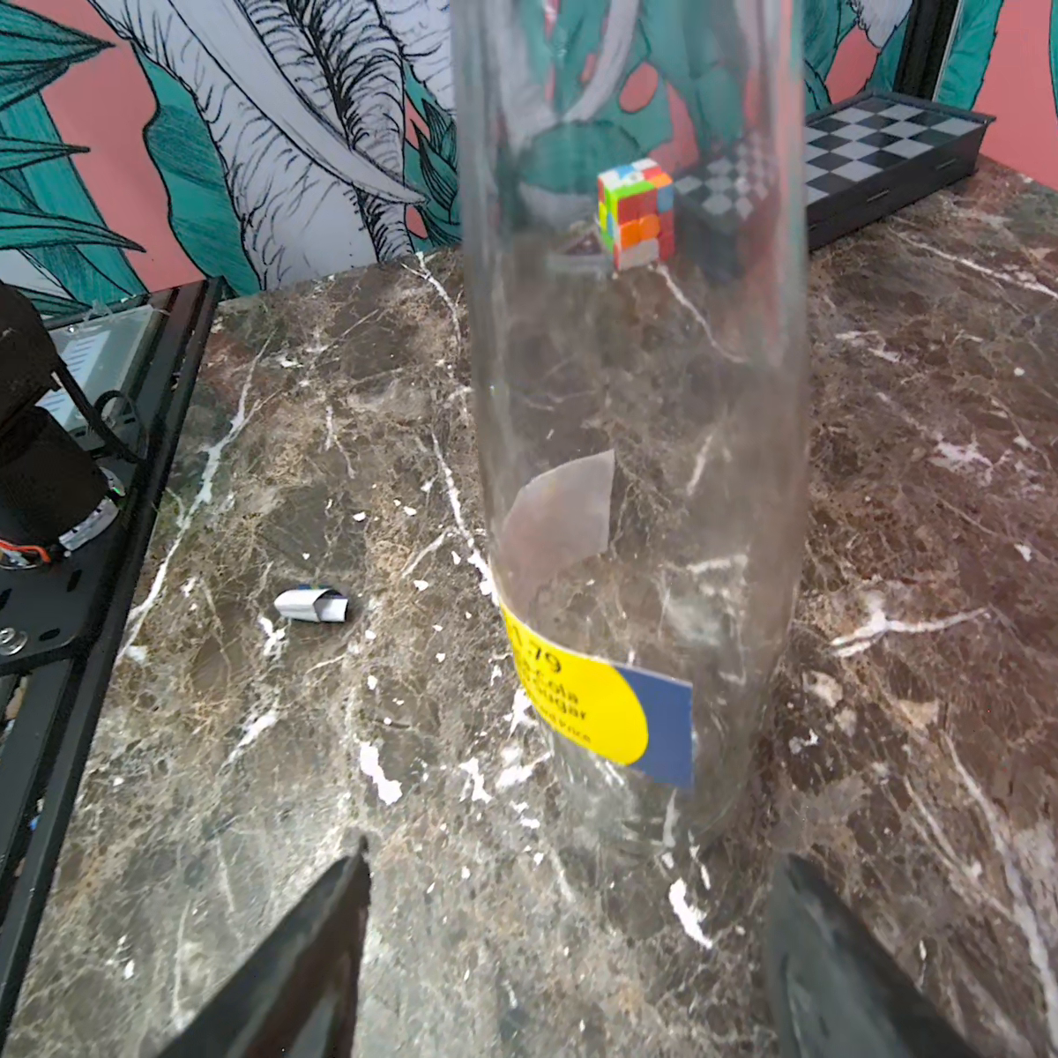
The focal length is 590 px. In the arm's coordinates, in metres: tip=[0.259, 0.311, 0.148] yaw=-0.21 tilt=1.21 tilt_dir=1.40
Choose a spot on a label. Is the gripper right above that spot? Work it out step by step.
Label: at (588, 706)
Going straight down, the gripper lands at: (603, 1010)
Offset right in the image ≈ 0.003 m
Offset up in the image ≈ 0.045 m
Image right, in the arm's axes = (cos(yaw), sin(yaw)) = (cos(-0.21), sin(-0.21)) = (0.978, -0.208)
Image up, in the arm's axes = (-sin(yaw), cos(yaw)) = (0.208, 0.978)
Move = offset right × image right + offset up × image up = 0.003 × (0.978, -0.208) + 0.045 × (0.208, 0.978) = (0.012, 0.043) m
Target = tip + move = (0.259, 0.311) + (0.012, 0.043) = (0.271, 0.354) m
Distance to move = √(0.012² + 0.043²) = 0.045 m
Lined up (within 0.02 m)? 0.045 ≥ 0.02, so no
